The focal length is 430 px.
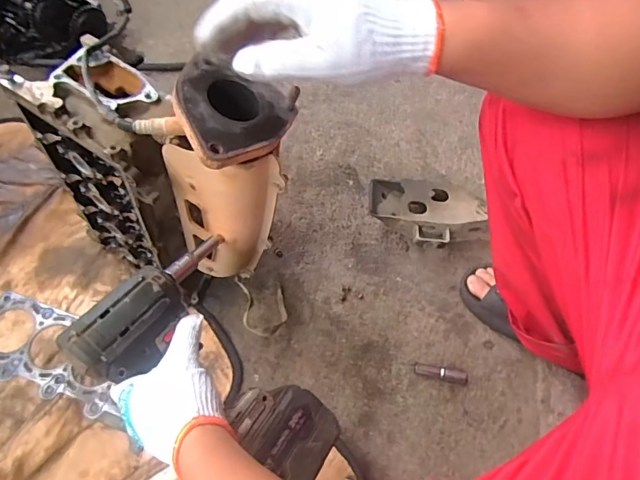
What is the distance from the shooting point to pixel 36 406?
616mm

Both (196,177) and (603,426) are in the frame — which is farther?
(196,177)

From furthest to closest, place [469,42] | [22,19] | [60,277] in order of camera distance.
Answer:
[22,19], [60,277], [469,42]

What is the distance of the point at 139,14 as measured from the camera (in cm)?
102.9

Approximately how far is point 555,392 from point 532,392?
1.27 inches

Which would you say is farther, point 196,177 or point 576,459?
point 196,177

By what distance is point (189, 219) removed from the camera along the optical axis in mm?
555

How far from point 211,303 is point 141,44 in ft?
2.258

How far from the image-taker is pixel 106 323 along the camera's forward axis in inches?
15.47

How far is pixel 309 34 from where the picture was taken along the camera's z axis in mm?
299

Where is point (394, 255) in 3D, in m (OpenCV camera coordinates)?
(0.137, 0.028, 0.789)

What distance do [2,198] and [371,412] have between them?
0.753m

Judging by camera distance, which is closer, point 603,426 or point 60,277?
point 603,426

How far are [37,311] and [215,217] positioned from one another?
398 millimetres

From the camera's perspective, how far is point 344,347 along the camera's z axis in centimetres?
69.9

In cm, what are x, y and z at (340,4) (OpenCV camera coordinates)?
(1.4, -15.9, 29.0)

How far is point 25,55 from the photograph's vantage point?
88.2cm

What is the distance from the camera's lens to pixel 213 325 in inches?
27.25

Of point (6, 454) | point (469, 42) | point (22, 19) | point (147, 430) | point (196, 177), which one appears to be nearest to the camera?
point (469, 42)

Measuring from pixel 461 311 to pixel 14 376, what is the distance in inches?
28.09

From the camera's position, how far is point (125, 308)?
1.336 feet

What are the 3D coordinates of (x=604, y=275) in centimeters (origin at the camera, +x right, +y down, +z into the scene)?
(27.1, 3.4, 40.8)
